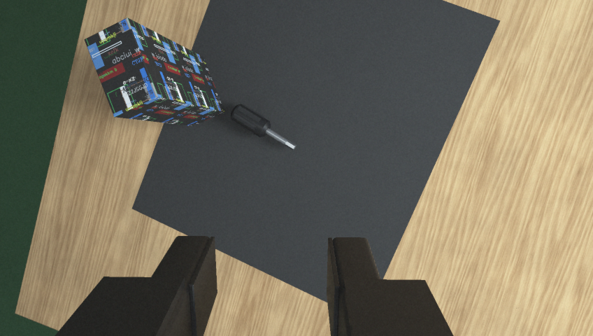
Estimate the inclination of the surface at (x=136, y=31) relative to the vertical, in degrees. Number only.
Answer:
1
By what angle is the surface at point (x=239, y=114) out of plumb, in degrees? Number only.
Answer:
84
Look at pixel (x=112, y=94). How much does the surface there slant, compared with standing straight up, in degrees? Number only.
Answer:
90
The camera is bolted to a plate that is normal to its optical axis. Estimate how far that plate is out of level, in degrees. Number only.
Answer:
11
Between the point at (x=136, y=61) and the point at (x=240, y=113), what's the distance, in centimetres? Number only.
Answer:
13.7
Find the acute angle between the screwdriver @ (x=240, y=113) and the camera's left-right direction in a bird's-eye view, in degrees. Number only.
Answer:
31
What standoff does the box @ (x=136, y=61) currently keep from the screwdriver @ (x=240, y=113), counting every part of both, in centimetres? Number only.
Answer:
1.1
